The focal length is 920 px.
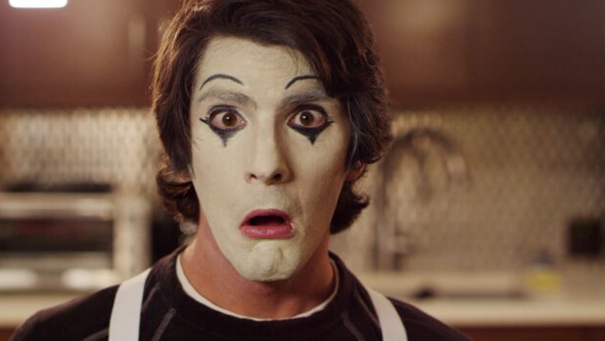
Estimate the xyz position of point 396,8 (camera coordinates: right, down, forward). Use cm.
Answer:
(30, -51, 293)

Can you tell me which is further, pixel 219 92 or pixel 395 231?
pixel 395 231

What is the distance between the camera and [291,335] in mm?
1078

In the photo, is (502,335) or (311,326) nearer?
(311,326)

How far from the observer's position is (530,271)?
3.12 meters

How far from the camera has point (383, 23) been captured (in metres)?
2.93

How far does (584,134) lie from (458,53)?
2.28 feet

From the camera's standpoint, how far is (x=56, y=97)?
2.85m

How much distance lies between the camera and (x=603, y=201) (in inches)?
132

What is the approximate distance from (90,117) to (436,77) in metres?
1.20

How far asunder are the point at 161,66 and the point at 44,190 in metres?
1.92

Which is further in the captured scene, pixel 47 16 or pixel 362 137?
pixel 47 16

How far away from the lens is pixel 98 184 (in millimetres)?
2989

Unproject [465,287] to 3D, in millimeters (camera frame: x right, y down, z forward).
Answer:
(547, 393, 3125)

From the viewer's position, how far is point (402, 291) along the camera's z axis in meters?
2.99

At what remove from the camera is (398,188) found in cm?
326

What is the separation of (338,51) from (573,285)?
2.27 metres

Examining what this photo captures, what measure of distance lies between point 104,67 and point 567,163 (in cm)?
168

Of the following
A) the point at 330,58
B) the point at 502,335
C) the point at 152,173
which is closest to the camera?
the point at 330,58

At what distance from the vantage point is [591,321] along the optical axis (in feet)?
8.96

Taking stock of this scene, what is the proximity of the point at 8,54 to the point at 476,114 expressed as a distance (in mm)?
1618

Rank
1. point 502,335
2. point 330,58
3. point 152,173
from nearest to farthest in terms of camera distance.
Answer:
point 330,58, point 502,335, point 152,173

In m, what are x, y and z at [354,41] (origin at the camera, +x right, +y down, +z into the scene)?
(0.06, -0.15, 1.07)
